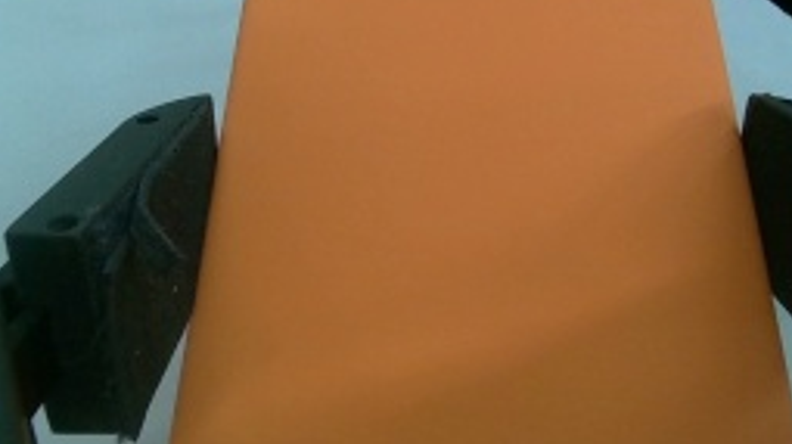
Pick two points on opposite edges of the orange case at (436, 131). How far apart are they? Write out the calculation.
Real size: about 6.5 cm
Edges: (225, 131), (737, 131)
Apparent size = 737 - 225 = 512 px
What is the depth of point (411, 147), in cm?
8.3
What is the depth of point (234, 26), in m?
0.22
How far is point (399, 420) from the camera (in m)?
0.07
